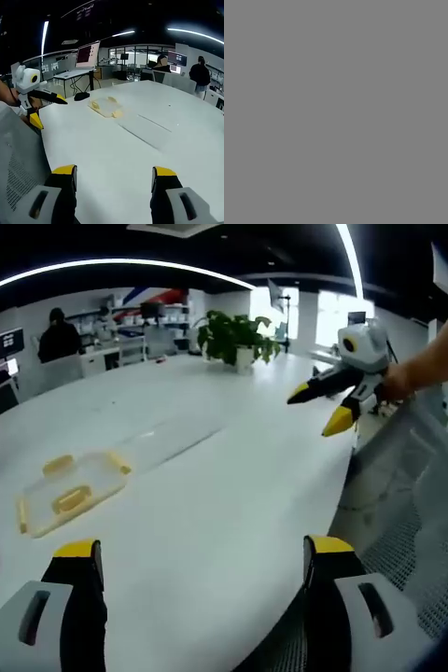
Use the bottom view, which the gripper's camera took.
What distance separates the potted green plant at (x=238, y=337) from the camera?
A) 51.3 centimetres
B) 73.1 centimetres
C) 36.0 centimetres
B) 73.1 centimetres
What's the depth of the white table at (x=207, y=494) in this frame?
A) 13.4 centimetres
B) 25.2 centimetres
B) 25.2 centimetres
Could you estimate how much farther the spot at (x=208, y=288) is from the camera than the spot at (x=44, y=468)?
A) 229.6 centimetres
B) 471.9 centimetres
B) 471.9 centimetres
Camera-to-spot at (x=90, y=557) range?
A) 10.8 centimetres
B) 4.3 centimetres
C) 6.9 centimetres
C) 6.9 centimetres
